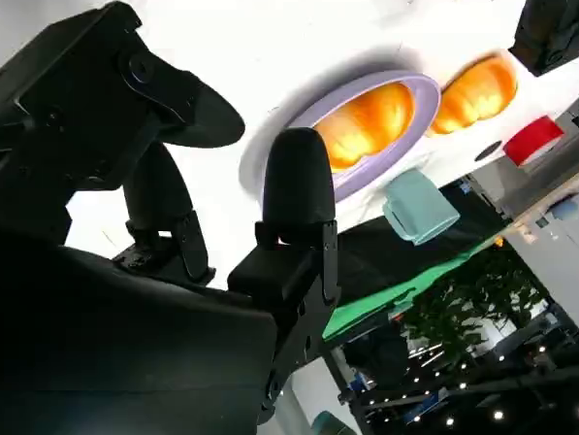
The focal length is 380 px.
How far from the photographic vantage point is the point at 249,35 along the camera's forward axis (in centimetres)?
21.3

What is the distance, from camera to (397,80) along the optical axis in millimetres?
280

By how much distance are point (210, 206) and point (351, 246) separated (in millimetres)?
718

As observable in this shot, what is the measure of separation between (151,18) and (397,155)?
1.025 ft

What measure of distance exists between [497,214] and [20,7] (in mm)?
1282

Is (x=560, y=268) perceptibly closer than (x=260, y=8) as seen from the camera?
No

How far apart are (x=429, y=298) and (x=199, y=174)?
135.48 inches

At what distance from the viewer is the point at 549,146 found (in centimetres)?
69.6

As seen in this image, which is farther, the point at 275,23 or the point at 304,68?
the point at 304,68

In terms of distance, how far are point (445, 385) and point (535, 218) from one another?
7.634 feet

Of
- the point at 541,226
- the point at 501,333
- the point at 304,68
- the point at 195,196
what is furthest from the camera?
the point at 501,333

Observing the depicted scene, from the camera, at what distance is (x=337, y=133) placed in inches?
11.78

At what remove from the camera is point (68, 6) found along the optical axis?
0.509 ft

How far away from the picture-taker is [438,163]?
0.617m

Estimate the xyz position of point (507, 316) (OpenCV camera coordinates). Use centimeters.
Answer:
(183.0, 82.9, 318.0)

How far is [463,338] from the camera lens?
326.1 cm

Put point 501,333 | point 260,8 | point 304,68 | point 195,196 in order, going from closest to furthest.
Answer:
1. point 260,8
2. point 304,68
3. point 195,196
4. point 501,333

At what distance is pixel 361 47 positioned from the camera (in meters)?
0.273

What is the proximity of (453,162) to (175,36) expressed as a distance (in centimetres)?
57.5

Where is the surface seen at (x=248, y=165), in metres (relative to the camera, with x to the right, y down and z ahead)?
(-0.035, -0.044, 0.327)

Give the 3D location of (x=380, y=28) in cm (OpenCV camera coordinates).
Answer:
(6.4, -13.2, 26.7)

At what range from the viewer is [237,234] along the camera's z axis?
43.5 centimetres

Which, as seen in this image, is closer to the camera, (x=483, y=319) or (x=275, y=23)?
(x=275, y=23)
